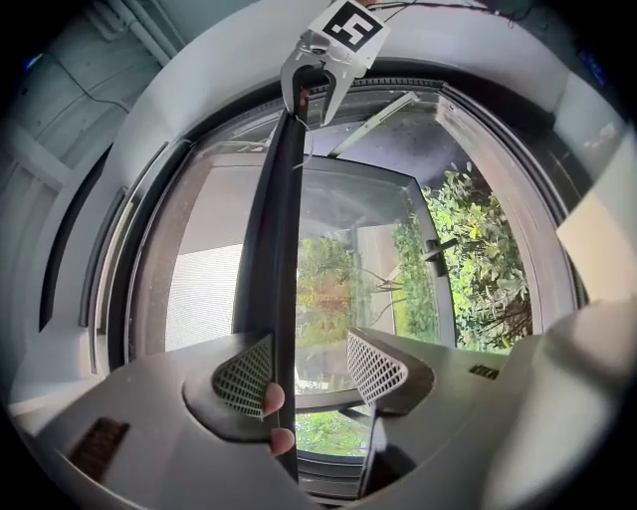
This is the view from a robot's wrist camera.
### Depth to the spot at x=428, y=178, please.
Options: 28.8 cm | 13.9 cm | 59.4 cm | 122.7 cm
59.4 cm

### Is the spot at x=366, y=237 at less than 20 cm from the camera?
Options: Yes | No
No

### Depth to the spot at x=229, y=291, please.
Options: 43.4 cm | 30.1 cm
30.1 cm

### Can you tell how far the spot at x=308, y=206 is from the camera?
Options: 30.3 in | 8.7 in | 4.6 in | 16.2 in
16.2 in

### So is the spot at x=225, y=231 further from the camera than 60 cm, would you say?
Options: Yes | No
No

